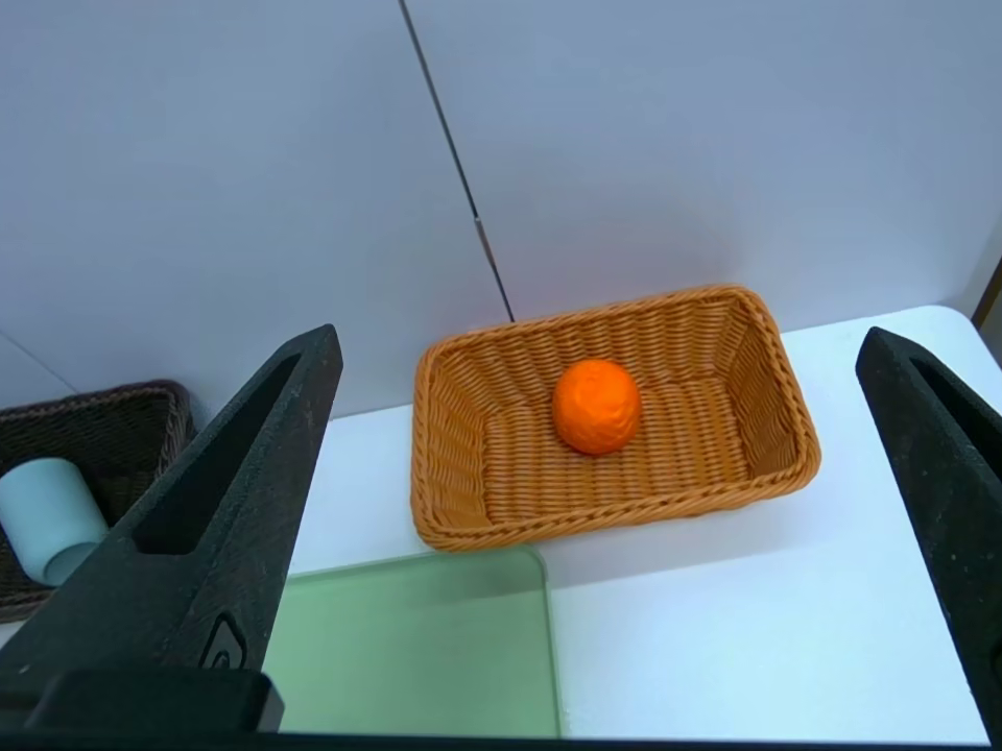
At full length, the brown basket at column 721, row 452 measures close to 29.8 cm.
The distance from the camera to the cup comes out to 58.4 cm.
